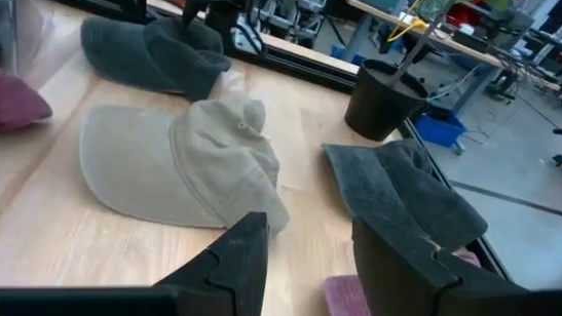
Input: I'd like the distance from the camera to point <279, 216>. [cm]
Output: Maybe 29.9 centimetres.
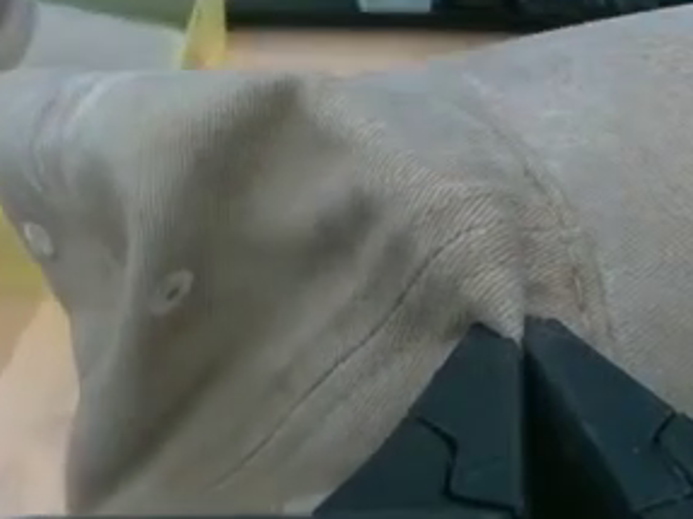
Input: I'd like the distance from the camera to point <242, 447>. [cm]
Output: Maybe 13.1 centimetres.
